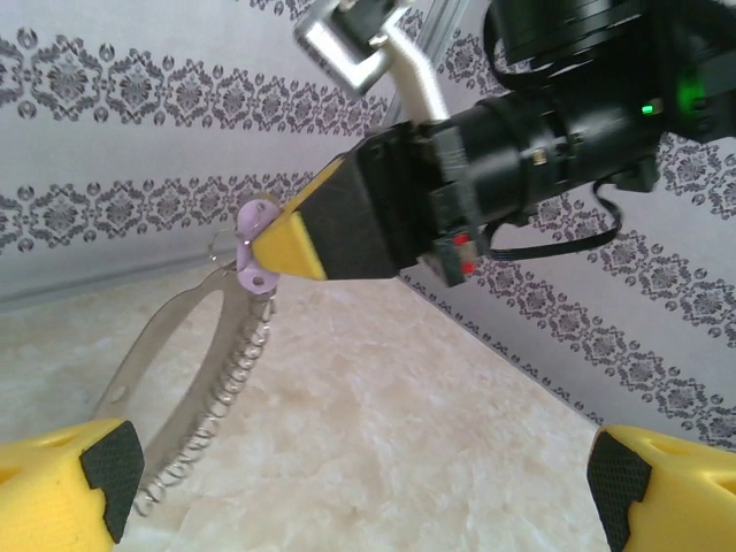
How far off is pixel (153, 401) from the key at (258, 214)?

About 0.259 m

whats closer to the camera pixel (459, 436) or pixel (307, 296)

Pixel (459, 436)

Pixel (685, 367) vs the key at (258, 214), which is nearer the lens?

The key at (258, 214)

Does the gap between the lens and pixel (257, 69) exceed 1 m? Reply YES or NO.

NO

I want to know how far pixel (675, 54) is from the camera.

About 0.178 m

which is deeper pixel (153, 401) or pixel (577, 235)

Pixel (577, 235)

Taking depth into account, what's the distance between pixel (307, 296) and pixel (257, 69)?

About 0.289 m

